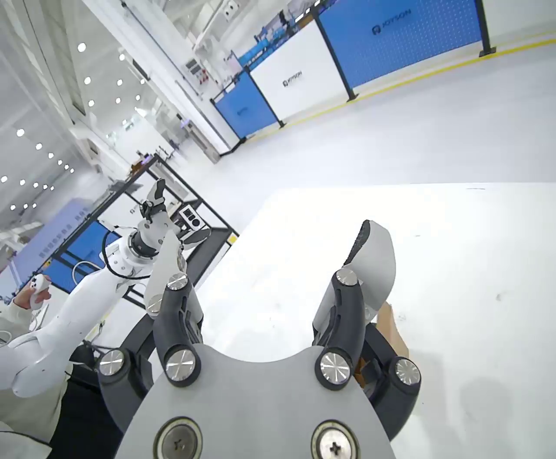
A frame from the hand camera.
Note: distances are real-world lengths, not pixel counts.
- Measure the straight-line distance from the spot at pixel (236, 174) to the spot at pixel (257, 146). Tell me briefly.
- They're about 0.81 m apart.
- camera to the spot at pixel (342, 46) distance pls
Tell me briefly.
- Looks like 2.45 m.
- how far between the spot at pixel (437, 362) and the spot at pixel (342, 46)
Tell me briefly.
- 3.28 m or so.
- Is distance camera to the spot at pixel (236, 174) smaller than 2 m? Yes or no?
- no
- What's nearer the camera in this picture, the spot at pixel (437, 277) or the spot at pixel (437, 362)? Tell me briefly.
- It looks like the spot at pixel (437, 362) is nearer.
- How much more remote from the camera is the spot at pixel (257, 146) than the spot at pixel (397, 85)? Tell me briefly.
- 1.64 m.
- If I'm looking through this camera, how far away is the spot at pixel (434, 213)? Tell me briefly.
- 0.41 m or so.
